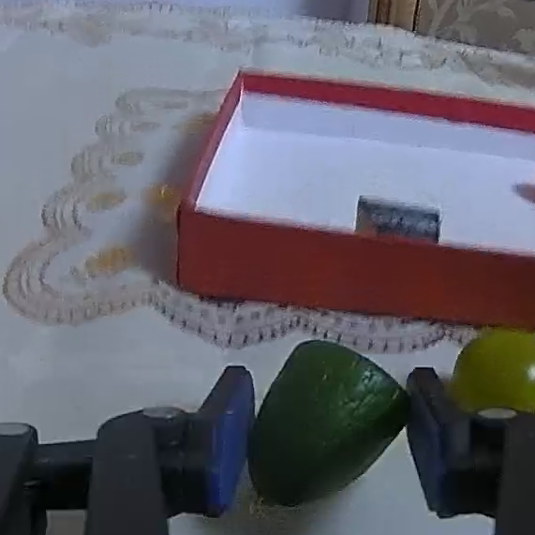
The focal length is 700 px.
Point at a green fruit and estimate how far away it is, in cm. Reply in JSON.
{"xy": [334, 408], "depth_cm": 13.5}
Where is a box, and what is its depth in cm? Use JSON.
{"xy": [293, 150], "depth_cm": 38.3}
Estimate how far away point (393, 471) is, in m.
0.182
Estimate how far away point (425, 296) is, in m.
0.243
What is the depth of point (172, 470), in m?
0.094
